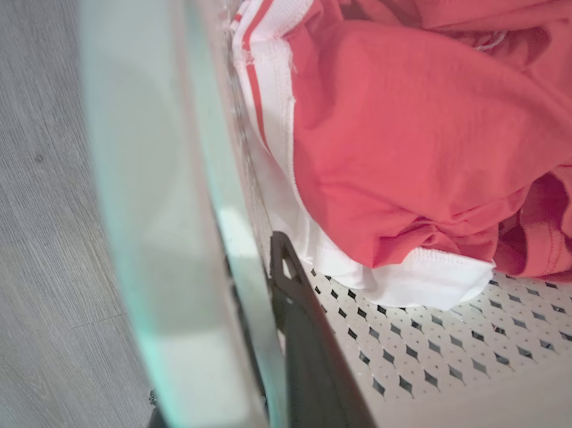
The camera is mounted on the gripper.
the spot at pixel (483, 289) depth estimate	0.194 m.
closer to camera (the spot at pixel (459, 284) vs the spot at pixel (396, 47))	The spot at pixel (396, 47).
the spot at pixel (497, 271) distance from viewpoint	0.186 m.
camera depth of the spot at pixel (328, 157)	0.117 m.
